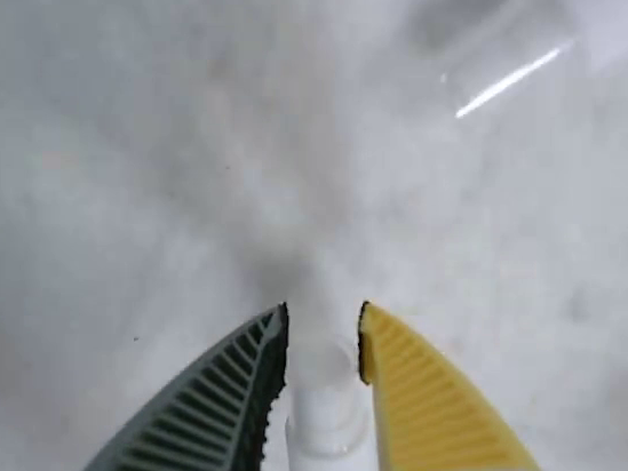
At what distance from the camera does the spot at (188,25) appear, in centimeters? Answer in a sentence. Its depth is about 11.4 cm.
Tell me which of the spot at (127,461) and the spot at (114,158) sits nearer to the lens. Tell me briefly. The spot at (127,461), I think.
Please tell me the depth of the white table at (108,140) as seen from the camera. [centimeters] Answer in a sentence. It's roughly 12.6 cm from the lens.
